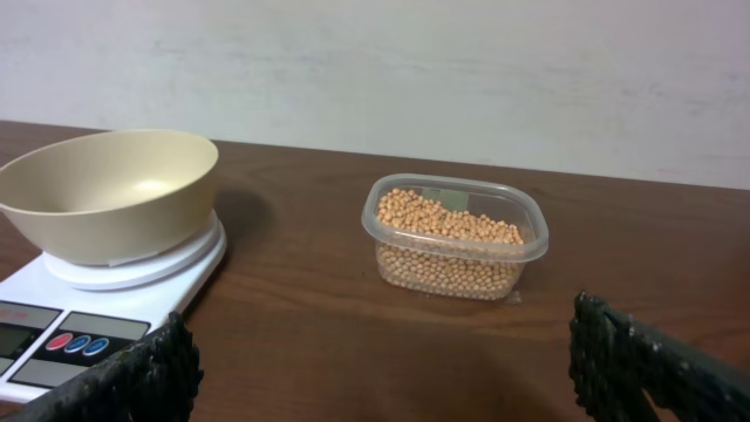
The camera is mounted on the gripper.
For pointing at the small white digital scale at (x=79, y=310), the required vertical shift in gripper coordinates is down.
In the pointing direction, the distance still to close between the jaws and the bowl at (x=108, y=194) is 27.8 centimetres.
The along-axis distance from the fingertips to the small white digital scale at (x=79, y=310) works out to 15.5 centimetres.
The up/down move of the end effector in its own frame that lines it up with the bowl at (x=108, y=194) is 7.3 centimetres down.
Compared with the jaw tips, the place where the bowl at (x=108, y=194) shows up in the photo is higher.
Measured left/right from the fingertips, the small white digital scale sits 22.3 centimetres to the left.
